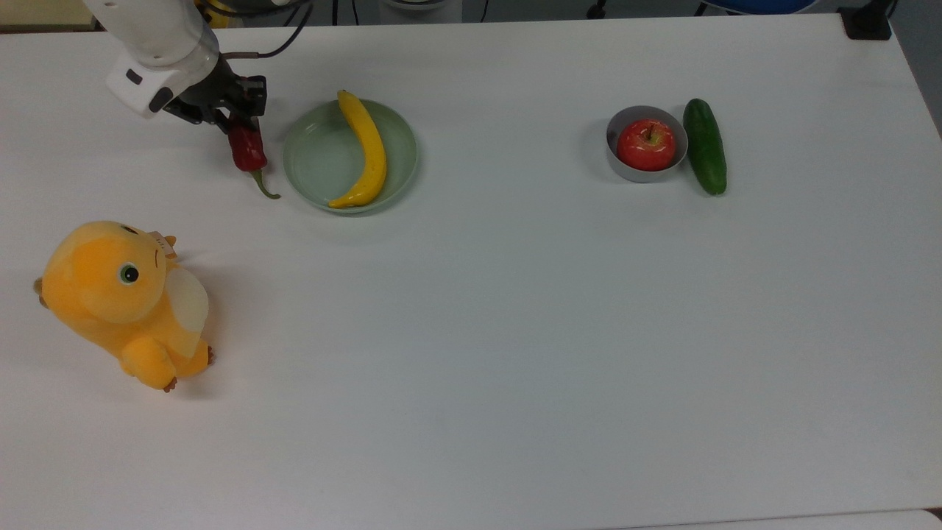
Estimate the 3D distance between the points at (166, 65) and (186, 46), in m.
0.03
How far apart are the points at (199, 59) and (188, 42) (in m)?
0.03
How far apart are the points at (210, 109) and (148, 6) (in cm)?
24.2
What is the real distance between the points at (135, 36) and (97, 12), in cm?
3.8
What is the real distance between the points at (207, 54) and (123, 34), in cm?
9.8
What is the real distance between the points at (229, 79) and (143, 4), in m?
0.19
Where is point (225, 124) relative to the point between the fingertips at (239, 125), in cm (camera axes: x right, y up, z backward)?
-1.7, 0.0, 0.8
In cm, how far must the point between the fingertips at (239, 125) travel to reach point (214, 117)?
5.2
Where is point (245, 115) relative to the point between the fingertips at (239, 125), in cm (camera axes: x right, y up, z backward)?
2.5, 0.4, 4.9
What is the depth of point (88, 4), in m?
0.62
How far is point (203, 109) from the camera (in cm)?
85.2
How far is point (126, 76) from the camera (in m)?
0.72
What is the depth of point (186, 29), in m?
0.69
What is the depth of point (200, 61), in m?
0.73
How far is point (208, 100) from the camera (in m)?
0.80
